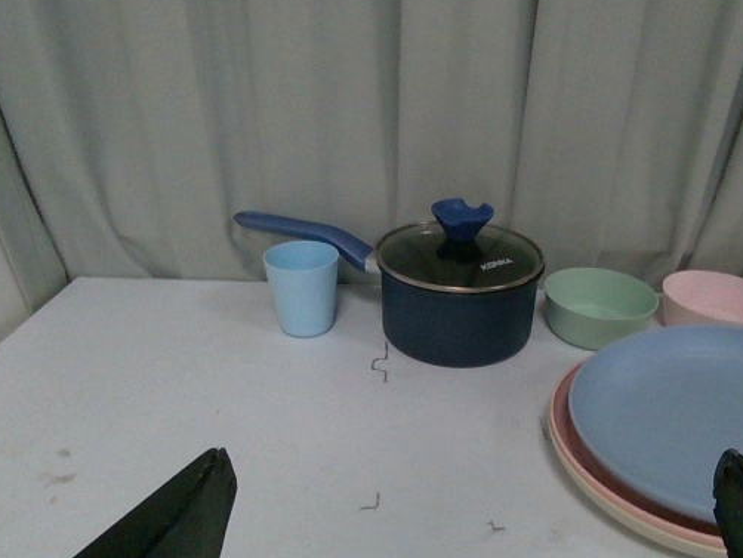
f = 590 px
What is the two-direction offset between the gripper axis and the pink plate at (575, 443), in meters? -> 0.121 to the right and 0.236 down
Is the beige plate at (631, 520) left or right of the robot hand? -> right
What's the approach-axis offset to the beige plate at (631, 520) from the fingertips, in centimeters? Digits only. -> 19.6
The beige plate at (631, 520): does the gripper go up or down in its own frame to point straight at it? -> down
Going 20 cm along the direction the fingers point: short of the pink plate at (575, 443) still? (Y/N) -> Y
